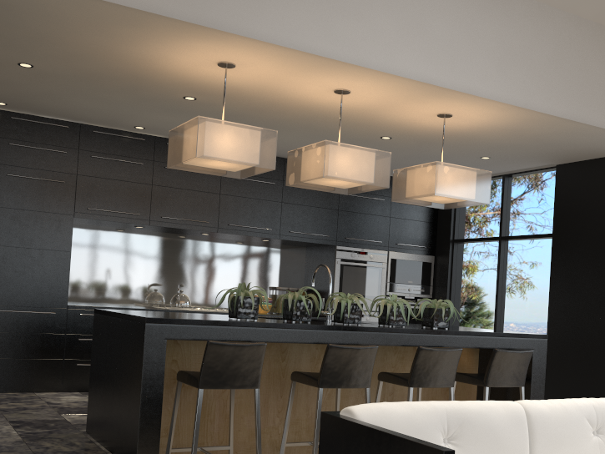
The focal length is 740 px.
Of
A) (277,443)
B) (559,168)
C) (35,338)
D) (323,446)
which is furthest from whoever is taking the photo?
(559,168)

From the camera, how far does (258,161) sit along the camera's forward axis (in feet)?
15.6

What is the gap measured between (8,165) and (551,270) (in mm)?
5254

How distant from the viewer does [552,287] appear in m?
7.31

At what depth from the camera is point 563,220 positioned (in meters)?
7.29

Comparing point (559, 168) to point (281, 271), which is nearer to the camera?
point (559, 168)

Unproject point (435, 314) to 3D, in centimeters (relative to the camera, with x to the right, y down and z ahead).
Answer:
(96, 63, 529)

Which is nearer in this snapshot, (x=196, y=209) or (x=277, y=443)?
(x=277, y=443)

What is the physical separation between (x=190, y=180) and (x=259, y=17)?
10.6 feet

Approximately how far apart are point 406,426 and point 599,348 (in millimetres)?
4376

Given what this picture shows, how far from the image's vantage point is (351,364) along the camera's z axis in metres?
4.54

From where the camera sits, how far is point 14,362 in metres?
6.58

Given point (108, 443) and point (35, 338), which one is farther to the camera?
point (35, 338)

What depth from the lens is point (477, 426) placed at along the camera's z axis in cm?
322

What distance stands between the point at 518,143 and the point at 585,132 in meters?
0.69

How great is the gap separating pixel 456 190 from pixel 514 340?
119cm

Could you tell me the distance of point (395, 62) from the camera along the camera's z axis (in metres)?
4.95

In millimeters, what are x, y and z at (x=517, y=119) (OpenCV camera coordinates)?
(1695, -840, 5850)

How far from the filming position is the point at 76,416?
18.3 ft

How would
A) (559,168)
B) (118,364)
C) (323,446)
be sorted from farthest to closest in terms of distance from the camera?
(559,168) → (118,364) → (323,446)

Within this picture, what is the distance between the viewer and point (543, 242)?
7.61 meters

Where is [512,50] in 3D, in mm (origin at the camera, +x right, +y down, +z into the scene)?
(1539, -1285, 5476)

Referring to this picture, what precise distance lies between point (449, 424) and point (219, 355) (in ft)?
4.82
